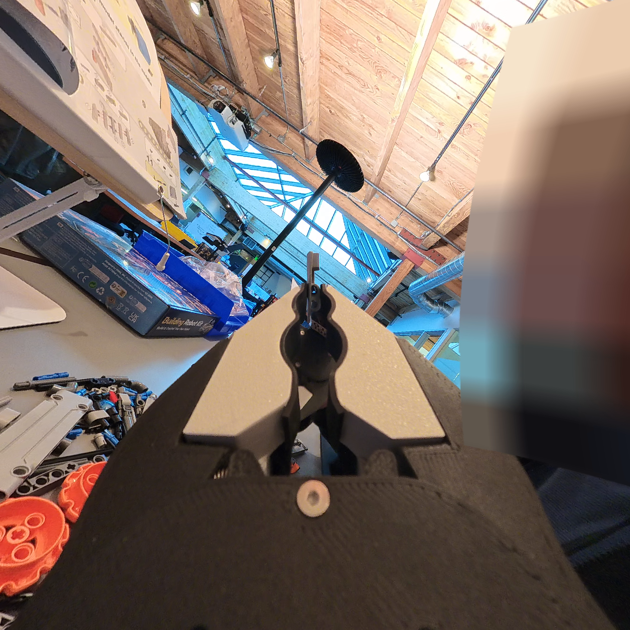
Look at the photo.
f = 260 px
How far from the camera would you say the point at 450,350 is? In this image, the depth of the point at 450,350 is roughly 442.5 cm.
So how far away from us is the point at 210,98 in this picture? The z-distance from the camera to the point at 210,98 is 436.3 cm.
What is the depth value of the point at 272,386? Looking through the camera, the point at 272,386 is about 7.6 cm away.
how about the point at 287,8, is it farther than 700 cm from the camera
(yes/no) no
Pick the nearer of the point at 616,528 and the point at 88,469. Between the point at 616,528 and the point at 88,469, the lens is nearest to the point at 88,469.
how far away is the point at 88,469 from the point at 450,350 The distance from the point at 450,350 to the point at 88,469 is 492.7 cm.
